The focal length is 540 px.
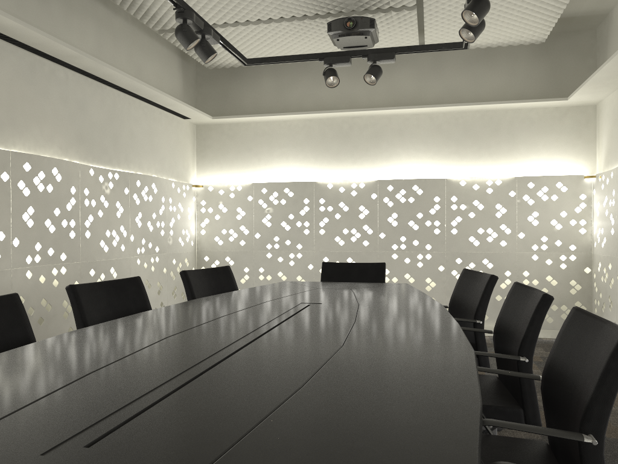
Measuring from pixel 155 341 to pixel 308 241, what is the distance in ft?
11.6

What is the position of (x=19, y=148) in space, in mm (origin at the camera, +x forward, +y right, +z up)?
(3090, -1674, 483)

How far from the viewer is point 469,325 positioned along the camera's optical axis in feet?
8.55

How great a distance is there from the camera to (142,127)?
4.41 meters

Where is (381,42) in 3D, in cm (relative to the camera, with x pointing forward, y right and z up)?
(438, 59, 155)

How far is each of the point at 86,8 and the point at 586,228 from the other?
423cm

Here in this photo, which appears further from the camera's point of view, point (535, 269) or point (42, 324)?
point (535, 269)

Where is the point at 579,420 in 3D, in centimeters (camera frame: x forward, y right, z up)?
(115, 58, -41)

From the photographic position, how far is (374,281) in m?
3.37

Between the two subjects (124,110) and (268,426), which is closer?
(268,426)

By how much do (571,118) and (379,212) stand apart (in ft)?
6.03

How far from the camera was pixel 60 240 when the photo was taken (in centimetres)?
336

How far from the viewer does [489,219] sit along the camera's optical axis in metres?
4.66

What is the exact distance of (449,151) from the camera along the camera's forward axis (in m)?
4.87

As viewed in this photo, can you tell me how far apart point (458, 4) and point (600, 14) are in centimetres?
147

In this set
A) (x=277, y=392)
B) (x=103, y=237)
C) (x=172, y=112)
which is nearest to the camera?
(x=277, y=392)

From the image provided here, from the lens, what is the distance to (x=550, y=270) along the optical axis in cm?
457

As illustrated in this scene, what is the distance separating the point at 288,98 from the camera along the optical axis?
5.20 meters

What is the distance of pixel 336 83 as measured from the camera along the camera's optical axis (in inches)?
135

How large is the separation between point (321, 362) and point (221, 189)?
4115mm

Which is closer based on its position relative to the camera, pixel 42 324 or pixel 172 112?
pixel 42 324

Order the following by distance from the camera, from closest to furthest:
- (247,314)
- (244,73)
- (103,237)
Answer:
1. (247,314)
2. (103,237)
3. (244,73)

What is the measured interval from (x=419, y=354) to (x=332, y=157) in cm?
389
